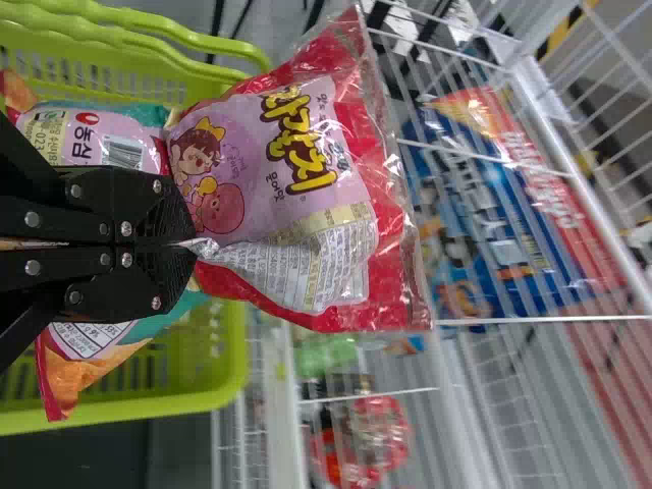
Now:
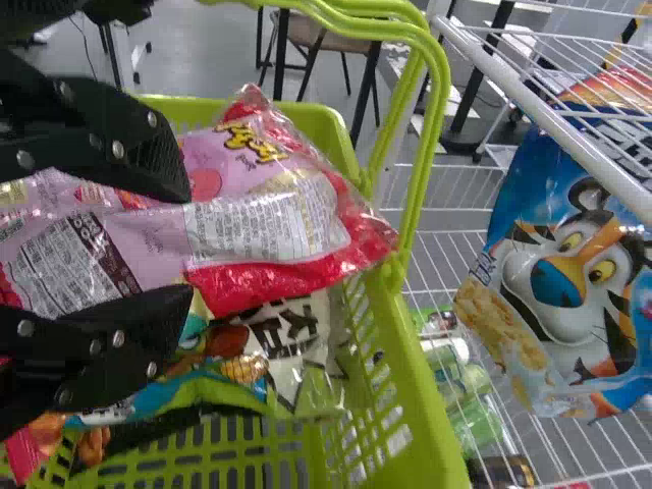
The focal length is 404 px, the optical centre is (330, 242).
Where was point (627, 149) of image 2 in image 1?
[461, 162]
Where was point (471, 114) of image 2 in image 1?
[422, 59]
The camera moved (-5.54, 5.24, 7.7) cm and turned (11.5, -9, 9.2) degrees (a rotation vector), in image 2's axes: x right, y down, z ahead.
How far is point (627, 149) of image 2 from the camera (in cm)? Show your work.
Same point in image 1: (461, 162)
Lens distortion: small
Without the rotation = (461, 162) rotated by (-11.5, 9, -9.2) degrees = (522, 216)
Parallax in x = 522 − 627 = -105 px
Pixels from centre = 522 − 330 = 192 px
Depth = (focal length × move right − pixels from centre × move ahead) / parallax = (404 × (-5.54) − 192 × 7.7) / (-105) = (-2238.16 − 1478.4) / (-105) = -3716.56 / (-105) = 35.4 cm
